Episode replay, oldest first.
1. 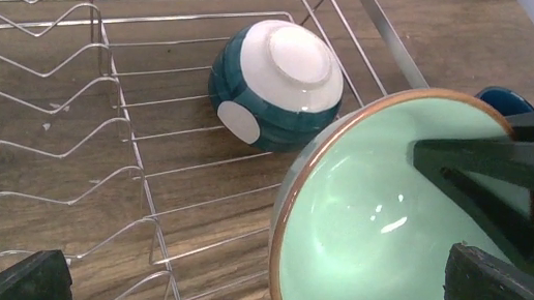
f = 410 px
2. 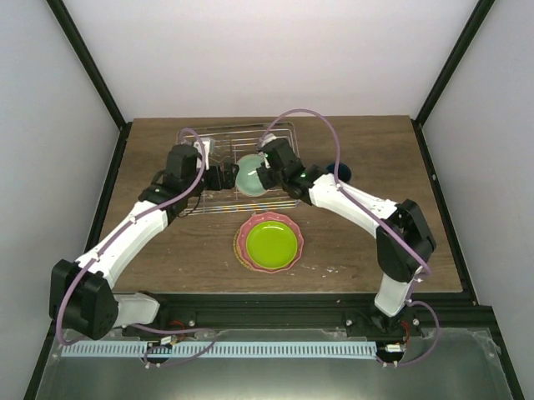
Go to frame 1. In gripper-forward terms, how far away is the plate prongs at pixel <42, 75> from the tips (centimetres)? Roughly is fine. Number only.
24
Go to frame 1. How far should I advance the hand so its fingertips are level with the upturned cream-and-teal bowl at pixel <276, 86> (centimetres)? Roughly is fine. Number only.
22
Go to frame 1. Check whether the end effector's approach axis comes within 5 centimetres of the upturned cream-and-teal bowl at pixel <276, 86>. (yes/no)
Yes.
